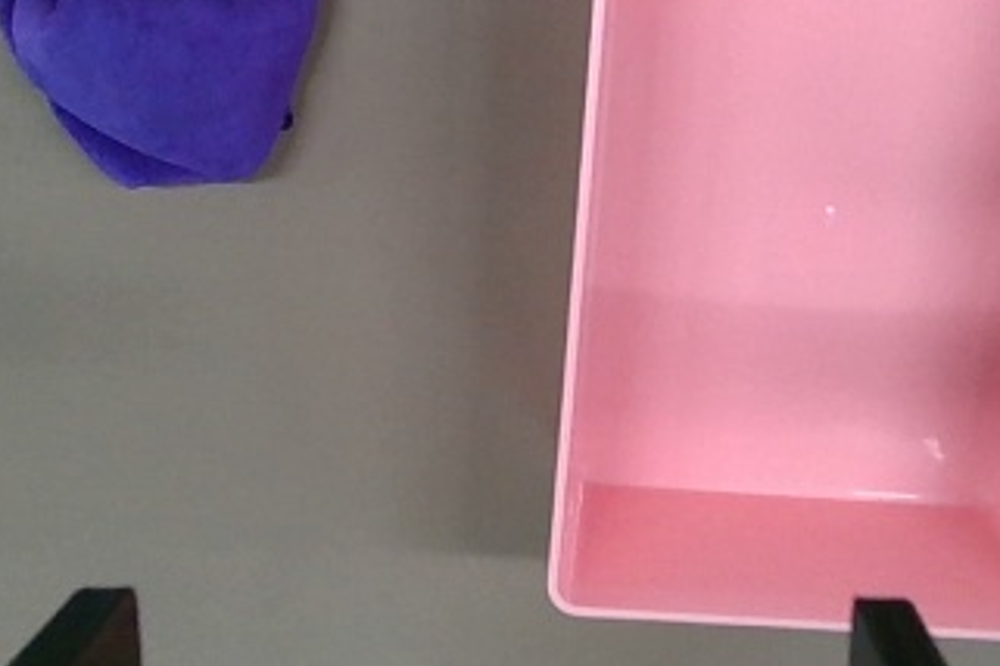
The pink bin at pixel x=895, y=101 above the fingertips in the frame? yes
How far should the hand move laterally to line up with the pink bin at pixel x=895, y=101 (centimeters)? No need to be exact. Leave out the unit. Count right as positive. +16
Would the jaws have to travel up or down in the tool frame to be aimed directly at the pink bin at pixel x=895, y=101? up
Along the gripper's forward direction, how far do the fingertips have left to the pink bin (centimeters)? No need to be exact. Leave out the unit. 41
